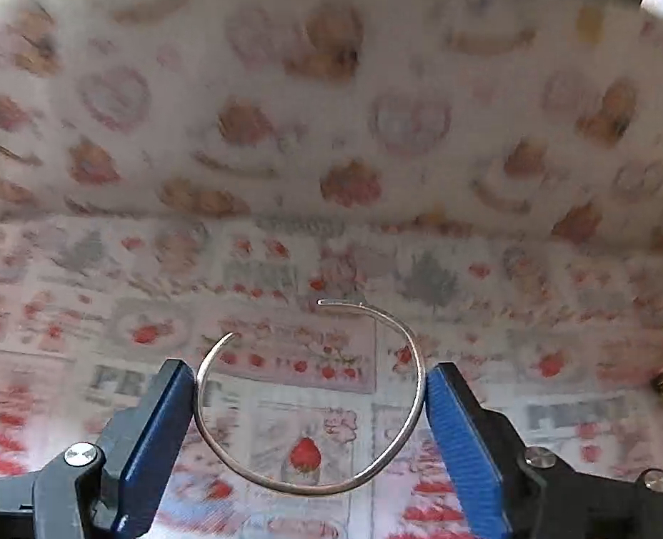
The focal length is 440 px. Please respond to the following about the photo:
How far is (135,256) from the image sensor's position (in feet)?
0.662

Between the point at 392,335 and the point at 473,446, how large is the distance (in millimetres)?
98

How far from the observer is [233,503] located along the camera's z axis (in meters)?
0.130

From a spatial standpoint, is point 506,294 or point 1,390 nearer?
point 1,390

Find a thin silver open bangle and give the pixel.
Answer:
[308, 400]

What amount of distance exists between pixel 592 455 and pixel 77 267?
252mm

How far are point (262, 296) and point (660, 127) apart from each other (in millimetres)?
213

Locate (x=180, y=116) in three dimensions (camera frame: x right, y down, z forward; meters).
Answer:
(-0.066, -0.067, 0.177)

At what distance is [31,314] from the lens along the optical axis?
175 mm

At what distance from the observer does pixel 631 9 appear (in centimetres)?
12.6

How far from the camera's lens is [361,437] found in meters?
0.152

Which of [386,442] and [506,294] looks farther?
[506,294]

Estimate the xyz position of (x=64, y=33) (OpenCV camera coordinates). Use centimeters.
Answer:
(-11.3, -10.1, 14.2)

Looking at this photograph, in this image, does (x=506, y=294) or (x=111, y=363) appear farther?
(x=506, y=294)

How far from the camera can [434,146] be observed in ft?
0.620

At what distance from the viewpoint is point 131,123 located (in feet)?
0.586

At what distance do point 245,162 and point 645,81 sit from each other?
0.638ft

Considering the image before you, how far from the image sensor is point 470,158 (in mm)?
193
